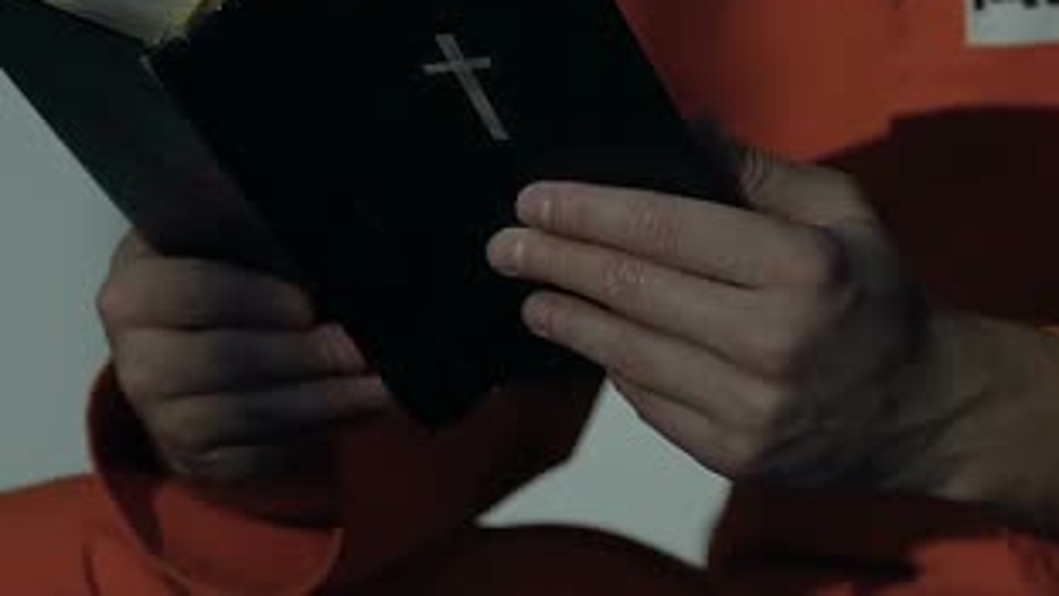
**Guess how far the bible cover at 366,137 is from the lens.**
139.2 centimeters

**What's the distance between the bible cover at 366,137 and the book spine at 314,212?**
5.2 centimeters

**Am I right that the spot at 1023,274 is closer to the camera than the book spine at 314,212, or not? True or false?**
false

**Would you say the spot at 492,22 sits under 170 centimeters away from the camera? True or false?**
true

